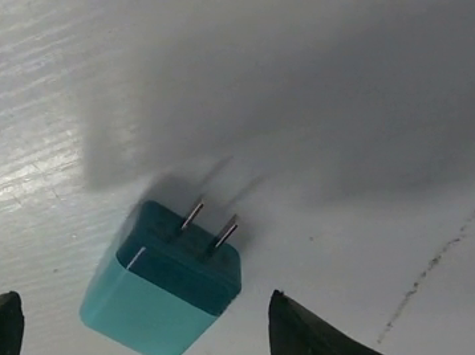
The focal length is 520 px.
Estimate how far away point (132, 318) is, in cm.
17.6
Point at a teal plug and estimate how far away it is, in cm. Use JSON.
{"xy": [167, 280], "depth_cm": 16.7}
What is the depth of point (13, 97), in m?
0.166
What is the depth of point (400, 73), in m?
0.152
